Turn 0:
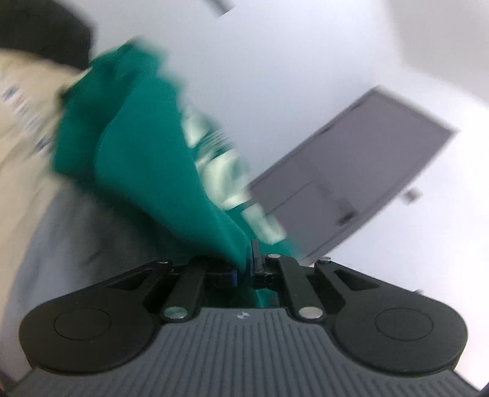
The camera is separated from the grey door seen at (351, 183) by 1.59m.
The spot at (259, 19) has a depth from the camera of 1.20m.
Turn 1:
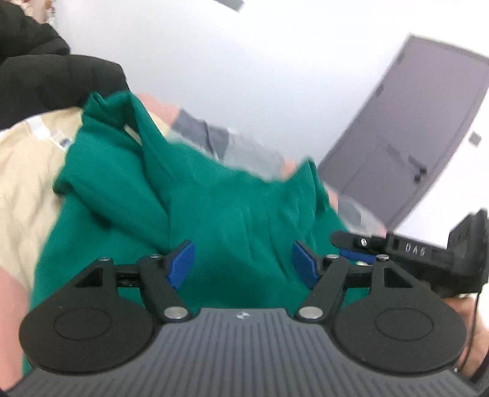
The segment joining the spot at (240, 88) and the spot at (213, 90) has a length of 0.17m.
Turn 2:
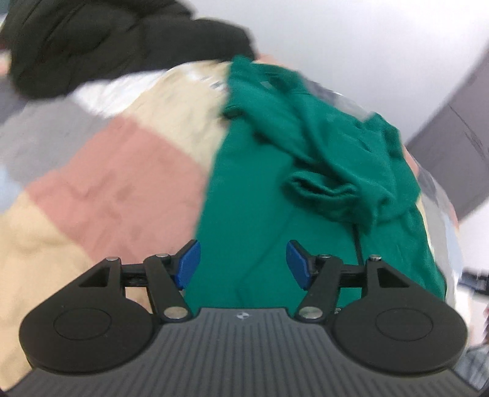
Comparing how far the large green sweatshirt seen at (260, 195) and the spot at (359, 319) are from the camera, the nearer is the spot at (359, 319).
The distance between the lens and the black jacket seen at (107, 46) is 0.30m.
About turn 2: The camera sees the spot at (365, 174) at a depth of 0.33m.
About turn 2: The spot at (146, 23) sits 0.36m from the camera.
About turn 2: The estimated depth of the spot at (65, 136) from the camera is 0.24m.
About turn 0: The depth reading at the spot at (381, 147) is 1.59m.
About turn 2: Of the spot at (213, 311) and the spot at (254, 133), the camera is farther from the spot at (254, 133).
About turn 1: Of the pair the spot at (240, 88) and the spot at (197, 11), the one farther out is the spot at (240, 88).
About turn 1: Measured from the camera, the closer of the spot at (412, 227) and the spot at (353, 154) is the spot at (412, 227).
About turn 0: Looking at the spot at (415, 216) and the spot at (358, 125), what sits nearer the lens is the spot at (415, 216).
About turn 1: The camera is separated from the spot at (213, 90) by 1.35m.
